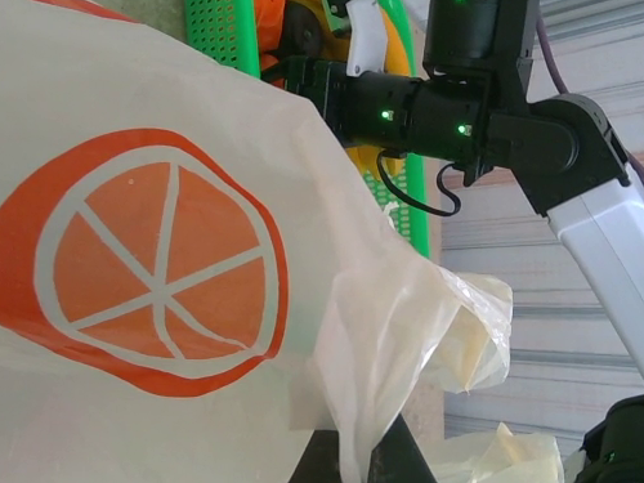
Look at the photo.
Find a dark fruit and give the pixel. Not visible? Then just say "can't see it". can't see it
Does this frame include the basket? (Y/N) Y
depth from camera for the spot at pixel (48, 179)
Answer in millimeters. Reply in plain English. The spot at pixel (48, 179) has a depth from the camera of 237 millimeters.
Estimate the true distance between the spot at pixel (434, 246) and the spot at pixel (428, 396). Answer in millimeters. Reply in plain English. From the spot at pixel (434, 246) to the spot at pixel (428, 396) it is 234 millimeters.
